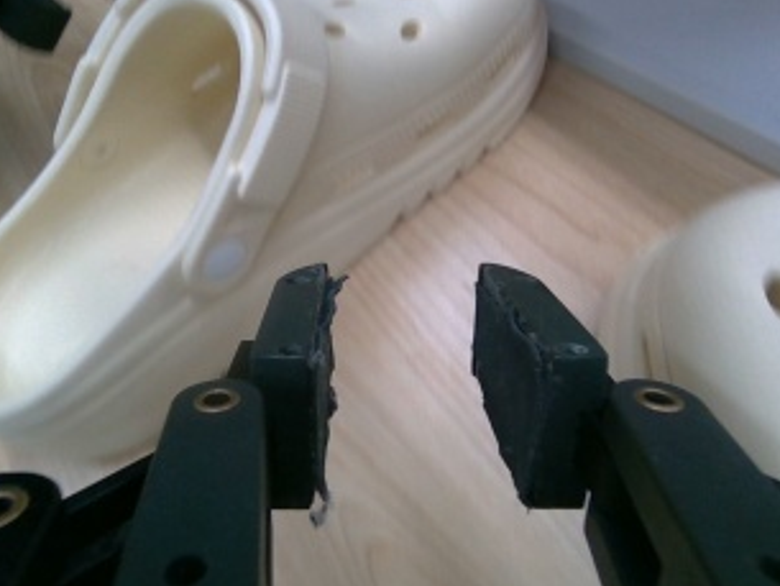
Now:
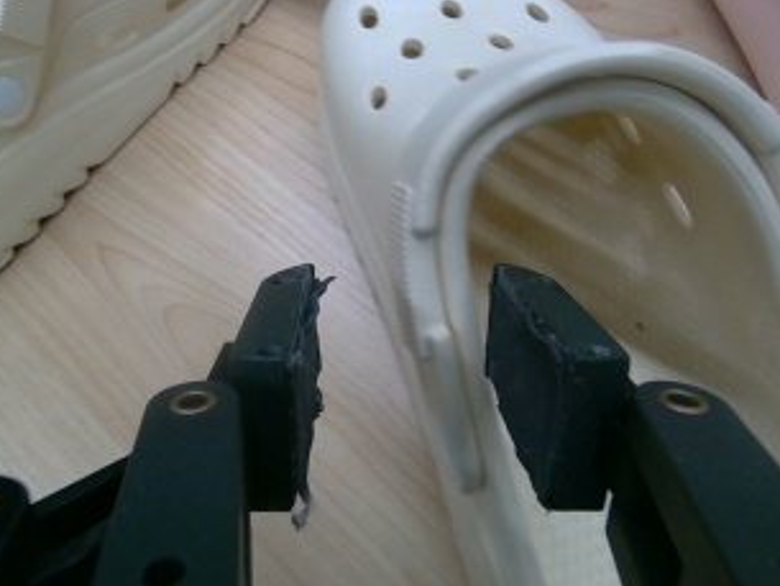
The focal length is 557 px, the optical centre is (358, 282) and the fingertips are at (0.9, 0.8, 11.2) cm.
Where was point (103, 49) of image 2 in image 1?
[335, 189]
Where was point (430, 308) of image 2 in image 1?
out of view
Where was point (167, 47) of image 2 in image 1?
[404, 178]
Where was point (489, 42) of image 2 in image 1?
out of view
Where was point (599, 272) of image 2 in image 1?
out of view
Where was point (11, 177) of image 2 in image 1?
[206, 340]
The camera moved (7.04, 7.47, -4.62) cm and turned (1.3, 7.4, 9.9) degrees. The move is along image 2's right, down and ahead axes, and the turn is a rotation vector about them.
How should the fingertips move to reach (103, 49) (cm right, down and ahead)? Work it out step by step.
In image 1: (335, 189)
Lens distortion: small
With the camera's turn undone = (335, 189) rotated by (-1.3, -7.4, -9.9) degrees = (248, 212)
Disparity in y = 212 − 49 = 163 px
Pixels from centre = 212 − 282 = -70 px
Depth = (focal length × move down − pixels from centre × move ahead) / disparity = (557 × 7.47 − (-70) × (-4.62)) / 163 = (4160.79 − 323.4) / 163 = 3837.39 / 163 = 23.5 cm
Right of the camera ≈ -10.9 cm
Down from the camera ≈ -10.0 cm
From the fingertips = (right, down, depth) − fingertips = (-10.9, -10.0, 23.5) − (0.9, 0.8, 11.2) = (-11.8, -10.8, 12.3) cm
If I closed now, would that point be between the fingertips? no
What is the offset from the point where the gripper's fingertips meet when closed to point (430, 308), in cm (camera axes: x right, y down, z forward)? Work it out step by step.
In image 1: out of view, so can't triangulate
Estimated depth ≈ 11.2 cm
Right of the camera = (x − centre x) × depth / focal length = (430 − 358) × 11.2 / 557 = 1.4 cm
Down from the camera = (y − centre y) × depth / focal length = (308 − 282) × 11.2 / 557 = 0.5 cm
From the fingertips = (right, down, depth) − fingertips = (1.4, 0.5, 11.2) − (0.9, 0.8, 11.2) = (0.5, -0.3, 0.0) cm
If I closed now, would that point be between the fingertips? yes
